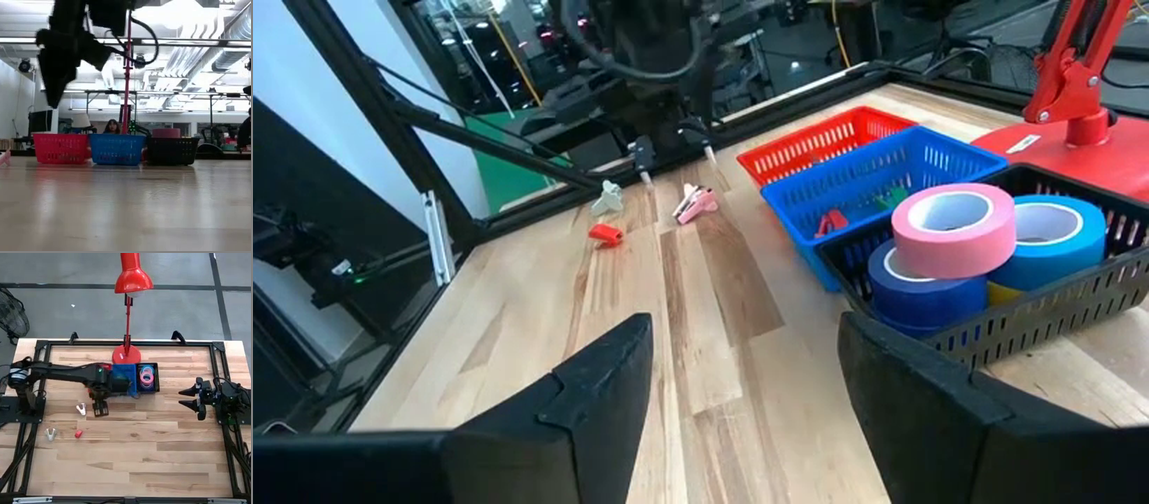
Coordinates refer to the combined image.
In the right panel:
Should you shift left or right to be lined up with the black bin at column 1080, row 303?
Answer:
Right.
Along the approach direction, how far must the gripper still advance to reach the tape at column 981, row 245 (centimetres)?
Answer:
Around 11.8 centimetres.
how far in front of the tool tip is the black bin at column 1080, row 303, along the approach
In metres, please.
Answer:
Around 0.106 metres.
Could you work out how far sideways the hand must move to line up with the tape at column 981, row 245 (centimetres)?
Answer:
Right: 12.5 centimetres.
